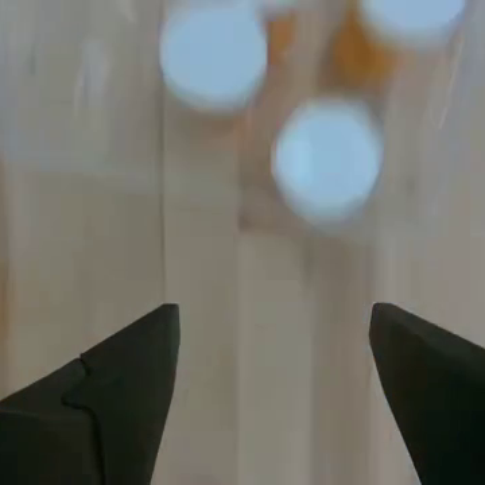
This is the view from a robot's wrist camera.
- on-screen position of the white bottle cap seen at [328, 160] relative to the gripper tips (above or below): above
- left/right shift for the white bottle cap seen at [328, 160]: 29 millimeters right
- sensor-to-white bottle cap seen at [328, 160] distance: 183 millimeters
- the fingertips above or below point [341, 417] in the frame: above
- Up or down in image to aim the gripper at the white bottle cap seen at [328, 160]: up
